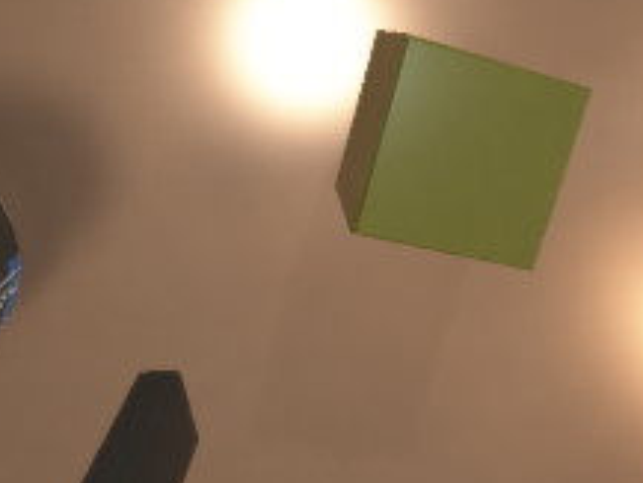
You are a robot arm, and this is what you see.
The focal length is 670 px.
[request] Find the depth of the spot at pixel (632, 469). I need it in millimetres.
[reply] 243 mm
[request] Find the distance between the spot at pixel (256, 463) and the camera. I need it in millimetres.
[reply] 230 mm
[request] which is deeper the spot at pixel (342, 416) or the cube @ (457, 152)
[reply] the spot at pixel (342, 416)
[request] Along the viewing direction, how far away is the spot at pixel (200, 152) in millimetres?
[reply] 196 mm
[request] How far apart are the cube @ (457, 152) and the spot at pixel (256, 463) in real space, point to point in millimetres?
[reply] 131 mm
[request] What's the z-distance of the spot at pixel (10, 315) from the camera in millimetres?
[reply] 208 mm
[request] How far is the spot at pixel (632, 469) to the spot at pixel (200, 152) in millimetres?
[reply] 193 mm
